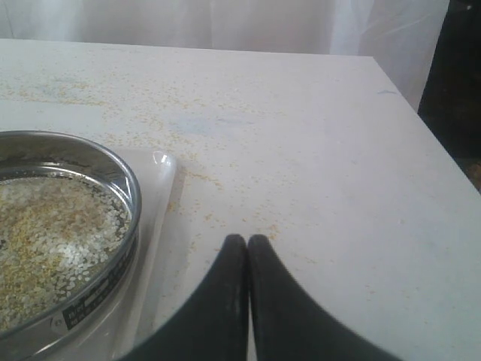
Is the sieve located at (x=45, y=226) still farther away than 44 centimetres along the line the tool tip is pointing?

no

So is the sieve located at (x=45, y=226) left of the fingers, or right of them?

left

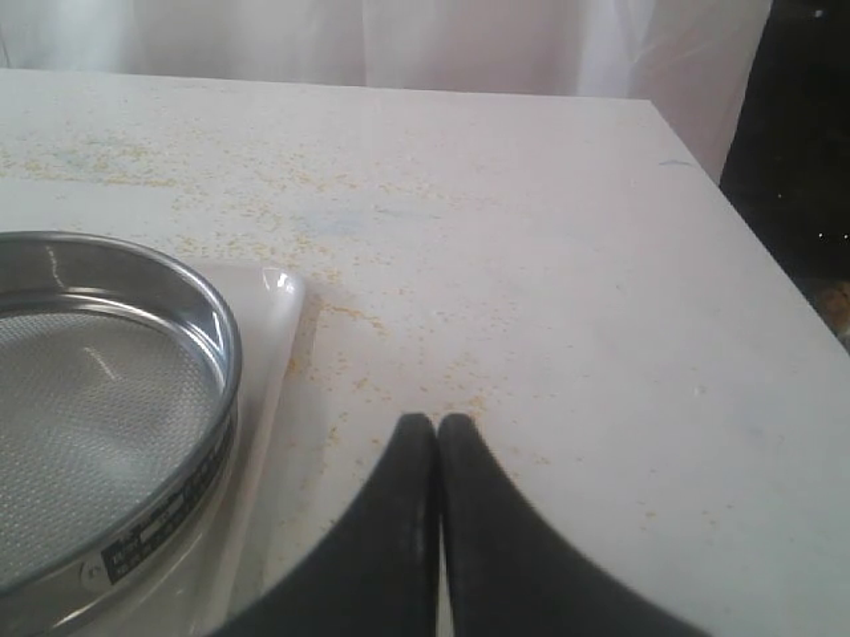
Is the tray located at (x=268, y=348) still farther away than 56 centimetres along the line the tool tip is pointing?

no

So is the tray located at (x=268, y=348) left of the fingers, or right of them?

left

